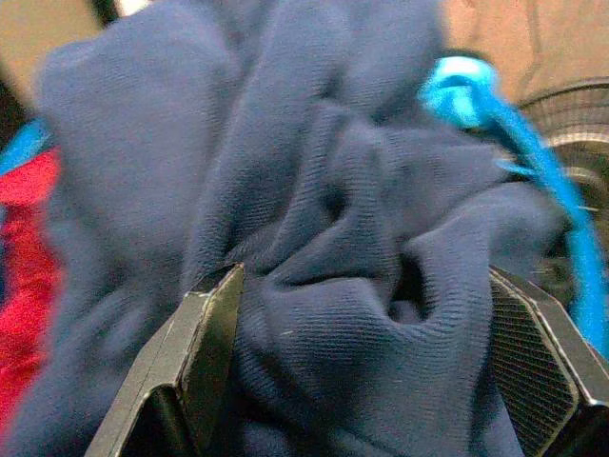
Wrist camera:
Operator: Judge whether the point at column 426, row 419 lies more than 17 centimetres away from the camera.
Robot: No
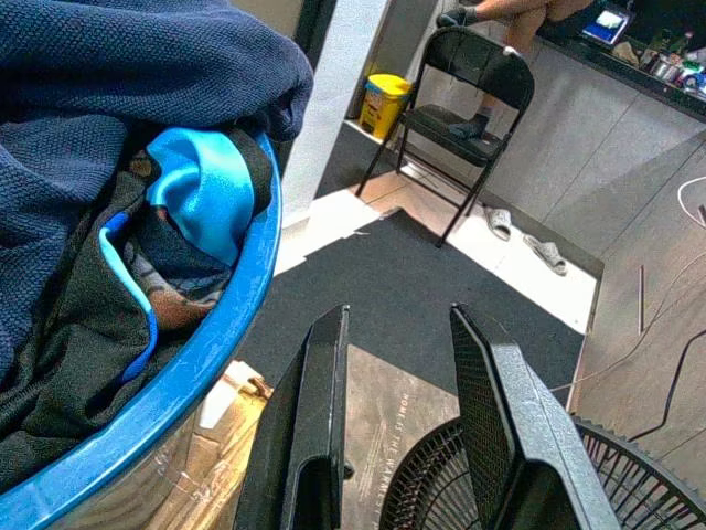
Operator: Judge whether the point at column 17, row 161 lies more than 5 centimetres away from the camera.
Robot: Yes
